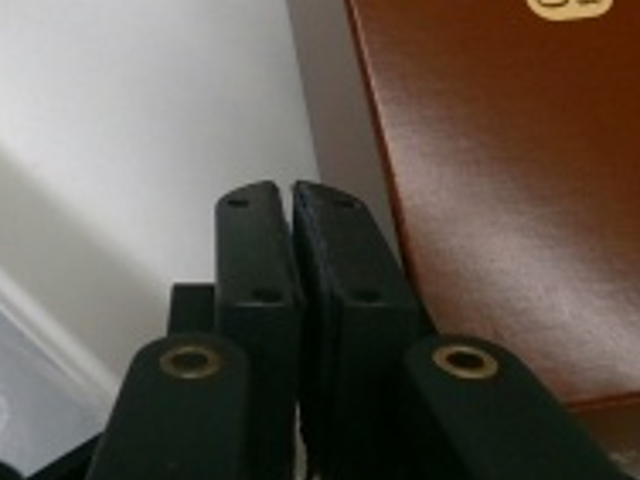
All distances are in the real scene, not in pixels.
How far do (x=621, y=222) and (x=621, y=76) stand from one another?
0.066ft

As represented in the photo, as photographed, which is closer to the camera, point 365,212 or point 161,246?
point 365,212

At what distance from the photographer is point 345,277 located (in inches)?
3.20

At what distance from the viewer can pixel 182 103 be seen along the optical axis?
154 millimetres

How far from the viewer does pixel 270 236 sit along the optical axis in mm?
91

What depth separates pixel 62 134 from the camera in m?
0.149

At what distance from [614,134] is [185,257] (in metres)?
0.080

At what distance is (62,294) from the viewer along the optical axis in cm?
13.9

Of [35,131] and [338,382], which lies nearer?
[338,382]

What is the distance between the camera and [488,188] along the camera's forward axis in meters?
0.094

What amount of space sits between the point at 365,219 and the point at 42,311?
75 millimetres

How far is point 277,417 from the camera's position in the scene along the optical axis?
0.079 meters

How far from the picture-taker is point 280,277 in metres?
0.082

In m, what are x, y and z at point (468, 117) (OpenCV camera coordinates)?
(0.018, -0.016, 0.097)

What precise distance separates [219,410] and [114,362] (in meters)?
0.080

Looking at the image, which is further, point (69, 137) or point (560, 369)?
point (69, 137)

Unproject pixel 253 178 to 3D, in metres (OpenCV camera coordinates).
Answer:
(-0.014, -0.013, 0.150)
